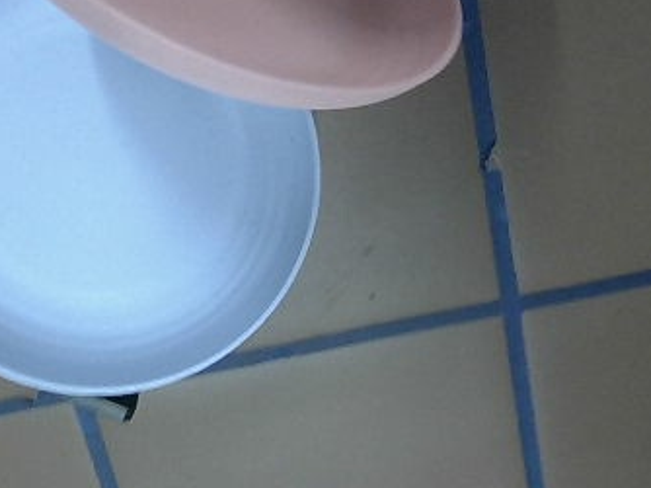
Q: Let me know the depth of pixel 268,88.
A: 0.271 meters or so.
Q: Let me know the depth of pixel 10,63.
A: 0.421 meters or so.
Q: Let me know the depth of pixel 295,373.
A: 0.522 meters or so.
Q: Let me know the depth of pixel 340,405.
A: 0.533 meters or so.
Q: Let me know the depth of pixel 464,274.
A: 0.512 meters or so.
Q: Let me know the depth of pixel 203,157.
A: 0.445 meters or so.
